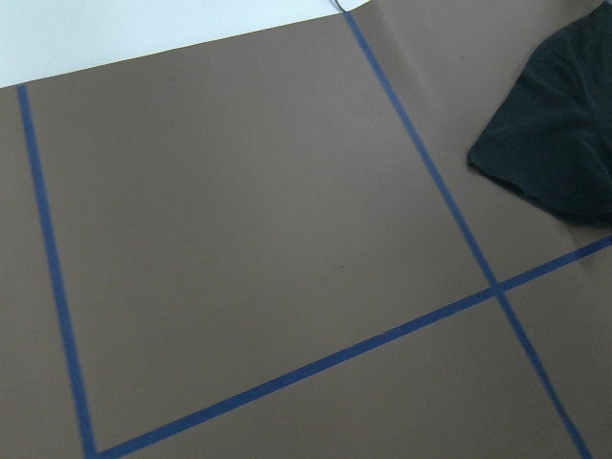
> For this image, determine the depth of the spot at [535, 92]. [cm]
~57.3 centimetres.
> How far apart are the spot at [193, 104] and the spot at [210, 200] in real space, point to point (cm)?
~12.4 centimetres.
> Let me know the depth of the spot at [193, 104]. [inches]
~20.0 inches.
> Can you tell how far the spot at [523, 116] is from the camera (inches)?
~21.9 inches.
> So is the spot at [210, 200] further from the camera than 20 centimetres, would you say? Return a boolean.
True
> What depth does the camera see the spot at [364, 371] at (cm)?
~41.6 centimetres.
